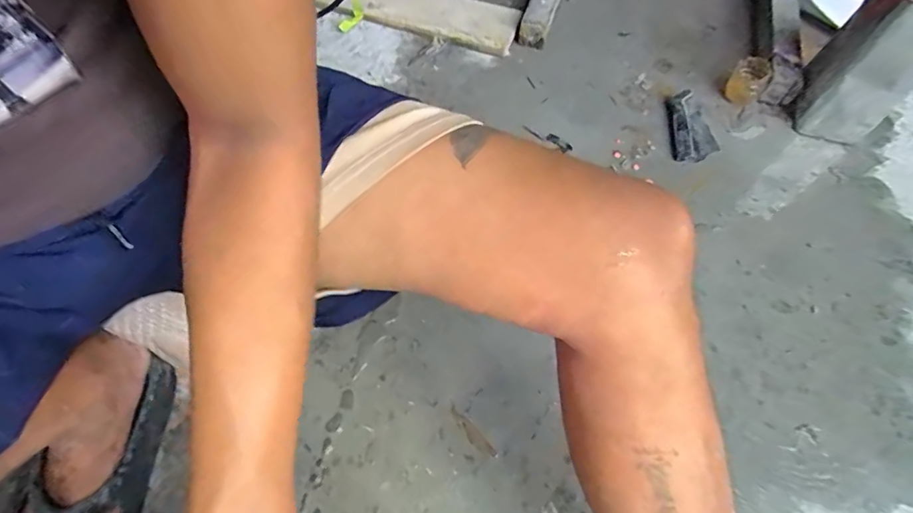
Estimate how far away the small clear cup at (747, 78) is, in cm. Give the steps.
Edges: (763, 57), (734, 104)
Real size ≈ 9.7 cm
Size in the image = √((763 - 734)² + (104 - 57)²) = 55 px
Focal length ≈ 470 px
Distance from the camera = focal length × real size / size in the image = 470 × 9.7 / 55 = 82.9 cm
